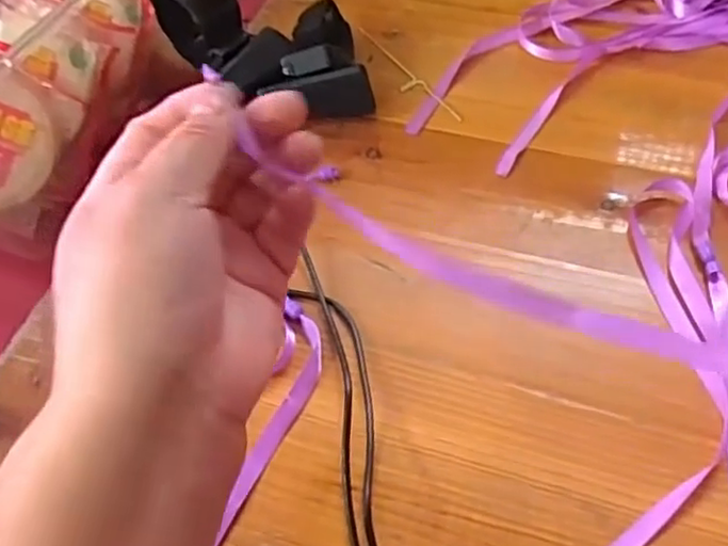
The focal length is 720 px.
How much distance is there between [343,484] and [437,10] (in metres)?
0.378

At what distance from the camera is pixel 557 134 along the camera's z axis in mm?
450

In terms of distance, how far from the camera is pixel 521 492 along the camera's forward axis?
32.4 cm

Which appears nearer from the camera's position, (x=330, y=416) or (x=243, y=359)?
(x=243, y=359)

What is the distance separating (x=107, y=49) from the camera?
49.4 centimetres

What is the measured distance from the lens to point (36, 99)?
47.8 cm

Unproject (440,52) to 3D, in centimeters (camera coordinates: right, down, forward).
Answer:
(5.6, -15.6, 51.6)

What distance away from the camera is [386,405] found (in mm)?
359

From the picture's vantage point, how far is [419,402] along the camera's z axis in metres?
0.358

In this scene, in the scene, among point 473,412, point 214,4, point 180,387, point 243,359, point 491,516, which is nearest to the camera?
point 180,387

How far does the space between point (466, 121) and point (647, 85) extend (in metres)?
0.123

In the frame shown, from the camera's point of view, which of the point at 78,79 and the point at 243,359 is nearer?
the point at 243,359

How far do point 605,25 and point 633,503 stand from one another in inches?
13.38

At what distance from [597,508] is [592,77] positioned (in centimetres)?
29.0

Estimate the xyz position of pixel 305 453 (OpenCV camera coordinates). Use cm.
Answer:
(-2.8, 8.9, 35.4)

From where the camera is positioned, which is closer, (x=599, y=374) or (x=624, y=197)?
(x=599, y=374)

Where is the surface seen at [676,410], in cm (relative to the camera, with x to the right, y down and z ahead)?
(15.0, 6.6, 32.6)

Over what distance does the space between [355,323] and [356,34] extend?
253mm

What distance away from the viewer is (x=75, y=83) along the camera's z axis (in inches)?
19.21

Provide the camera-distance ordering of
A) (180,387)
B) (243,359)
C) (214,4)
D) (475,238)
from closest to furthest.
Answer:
(180,387) < (243,359) < (475,238) < (214,4)

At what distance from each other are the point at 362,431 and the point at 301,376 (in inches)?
1.98

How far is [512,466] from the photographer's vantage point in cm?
33.1

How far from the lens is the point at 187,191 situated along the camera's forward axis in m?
0.241
